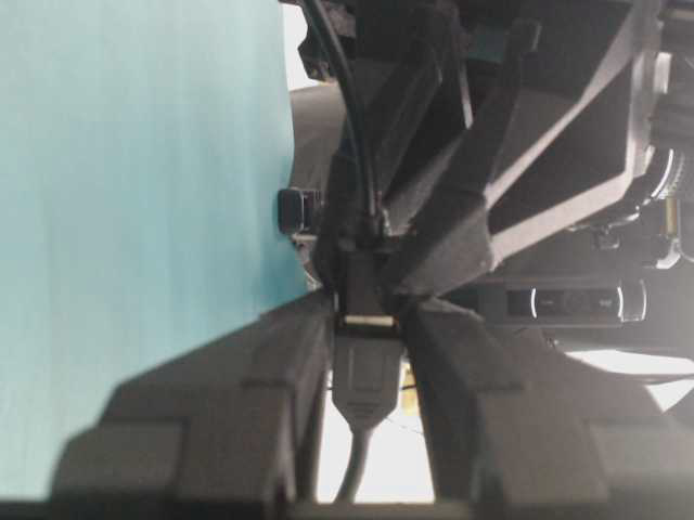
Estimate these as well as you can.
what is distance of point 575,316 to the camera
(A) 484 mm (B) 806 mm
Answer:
(A)
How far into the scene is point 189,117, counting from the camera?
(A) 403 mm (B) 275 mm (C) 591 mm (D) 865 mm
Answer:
(A)
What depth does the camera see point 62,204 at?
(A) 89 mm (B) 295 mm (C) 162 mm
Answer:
(B)
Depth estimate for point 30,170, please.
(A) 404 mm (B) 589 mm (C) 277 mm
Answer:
(C)
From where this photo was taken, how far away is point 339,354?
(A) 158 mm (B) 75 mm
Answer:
(A)
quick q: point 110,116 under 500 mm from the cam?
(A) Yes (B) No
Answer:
(A)
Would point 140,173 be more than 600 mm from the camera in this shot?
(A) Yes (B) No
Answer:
(B)
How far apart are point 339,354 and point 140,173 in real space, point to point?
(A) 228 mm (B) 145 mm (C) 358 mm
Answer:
(A)
